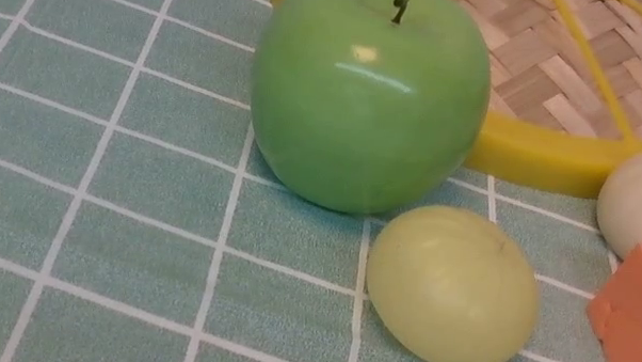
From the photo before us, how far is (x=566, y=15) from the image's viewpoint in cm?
44.1

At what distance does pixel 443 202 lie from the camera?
36.9cm

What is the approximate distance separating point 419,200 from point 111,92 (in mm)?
119

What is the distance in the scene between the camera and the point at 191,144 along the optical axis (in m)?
0.340

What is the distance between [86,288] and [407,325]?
0.311 feet

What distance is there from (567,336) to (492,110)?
0.098 metres

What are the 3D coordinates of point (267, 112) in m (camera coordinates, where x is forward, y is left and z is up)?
(0.319, 0.018, 0.022)

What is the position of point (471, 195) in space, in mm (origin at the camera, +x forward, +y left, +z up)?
(380, -57, -6)

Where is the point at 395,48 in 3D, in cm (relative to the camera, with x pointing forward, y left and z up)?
(30.1, -2.2, 3.9)

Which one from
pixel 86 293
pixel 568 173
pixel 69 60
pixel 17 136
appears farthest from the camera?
pixel 568 173

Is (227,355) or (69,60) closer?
(227,355)

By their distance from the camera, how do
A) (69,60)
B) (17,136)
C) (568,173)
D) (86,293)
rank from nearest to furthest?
1. (86,293)
2. (17,136)
3. (69,60)
4. (568,173)

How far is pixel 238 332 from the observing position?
11.10 inches

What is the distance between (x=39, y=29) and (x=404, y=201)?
150 millimetres

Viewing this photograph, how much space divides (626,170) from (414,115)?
4.59 inches

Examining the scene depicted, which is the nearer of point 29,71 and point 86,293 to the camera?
point 86,293

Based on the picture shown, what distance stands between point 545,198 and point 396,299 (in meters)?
0.130

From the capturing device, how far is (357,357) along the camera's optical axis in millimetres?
293

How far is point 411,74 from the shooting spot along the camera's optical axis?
30.1 cm

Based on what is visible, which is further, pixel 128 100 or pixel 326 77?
pixel 128 100

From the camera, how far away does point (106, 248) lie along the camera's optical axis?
0.941ft

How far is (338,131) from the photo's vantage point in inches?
11.95

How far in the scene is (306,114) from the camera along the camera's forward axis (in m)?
0.306
